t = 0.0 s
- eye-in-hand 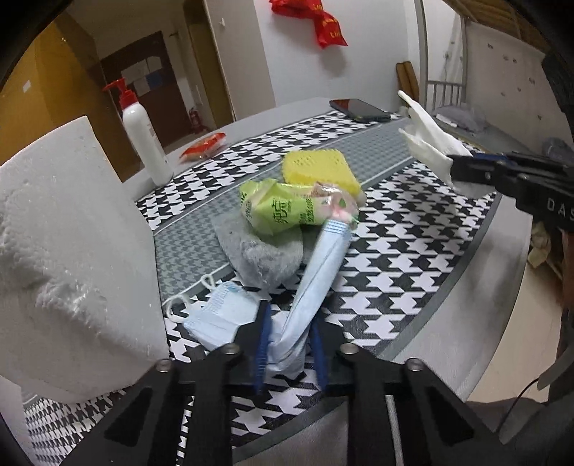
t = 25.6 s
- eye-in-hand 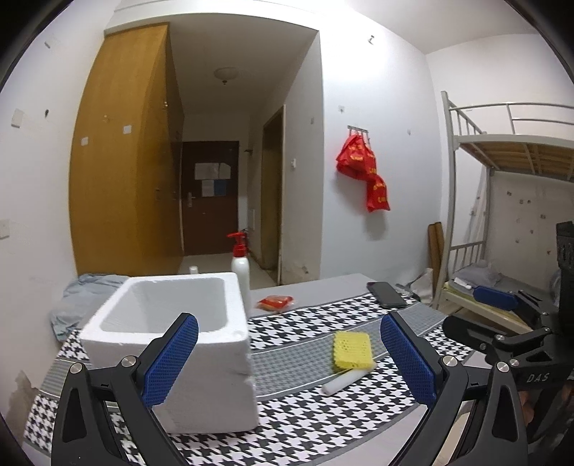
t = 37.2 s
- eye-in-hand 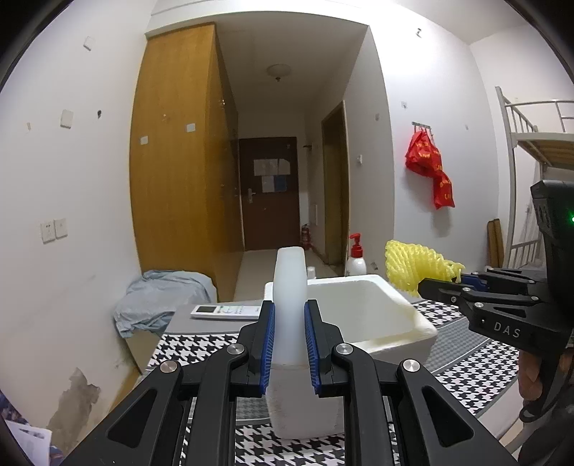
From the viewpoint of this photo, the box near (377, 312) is 28.8 cm away.
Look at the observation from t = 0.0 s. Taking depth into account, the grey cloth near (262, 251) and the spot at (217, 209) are 12.7 cm apart.
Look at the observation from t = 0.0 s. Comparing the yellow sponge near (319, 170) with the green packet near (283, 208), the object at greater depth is the yellow sponge.
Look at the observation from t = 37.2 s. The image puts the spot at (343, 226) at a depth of 258.9 cm.
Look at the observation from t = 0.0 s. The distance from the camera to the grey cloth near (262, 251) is 13.1 cm.
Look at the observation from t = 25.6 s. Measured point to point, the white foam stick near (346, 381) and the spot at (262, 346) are 17.7 cm apart.
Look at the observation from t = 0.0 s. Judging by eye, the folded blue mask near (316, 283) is 11.1 cm from the camera.
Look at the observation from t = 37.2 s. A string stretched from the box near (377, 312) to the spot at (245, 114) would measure 415.5 cm.
